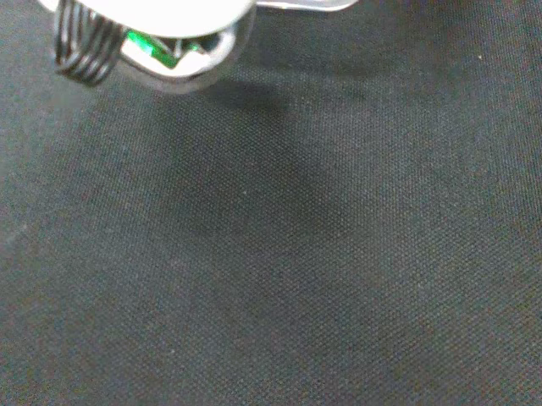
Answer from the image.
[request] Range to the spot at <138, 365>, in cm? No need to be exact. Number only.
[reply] 10
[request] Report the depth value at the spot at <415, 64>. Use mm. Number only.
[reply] 136
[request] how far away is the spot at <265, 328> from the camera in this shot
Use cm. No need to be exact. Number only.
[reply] 11
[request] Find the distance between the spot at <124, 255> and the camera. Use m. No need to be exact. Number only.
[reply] 0.11
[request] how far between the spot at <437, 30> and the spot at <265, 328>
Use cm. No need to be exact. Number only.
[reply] 9
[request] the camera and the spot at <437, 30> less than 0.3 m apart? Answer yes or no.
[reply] Yes.
